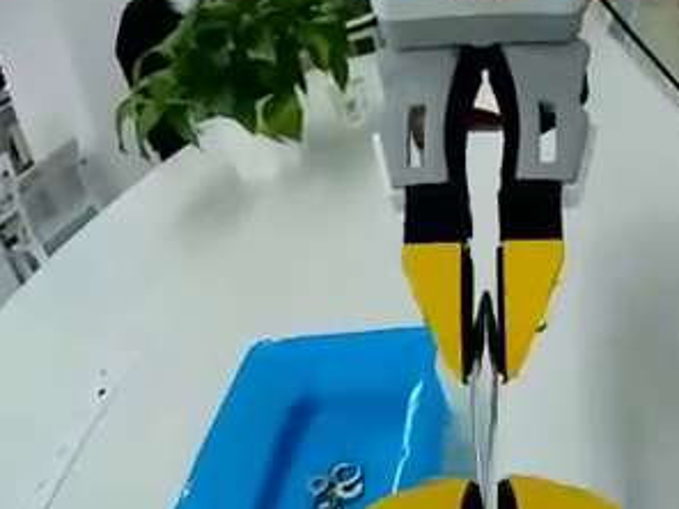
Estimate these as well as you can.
What's the camera's distance to the surface at (95, 99)? A rough figure will do.
Answer: 269 centimeters.
the depth at the surface at (425, 418)? A rough figure will do.
Answer: 23 centimeters.
Tell me the distance between the surface at (108, 111) and the surface at (182, 154). A rough figure will do.
Answer: 196 centimeters.
How far does the camera sit from the surface at (625, 186)? A rough figure will do.
Answer: 40 centimeters.
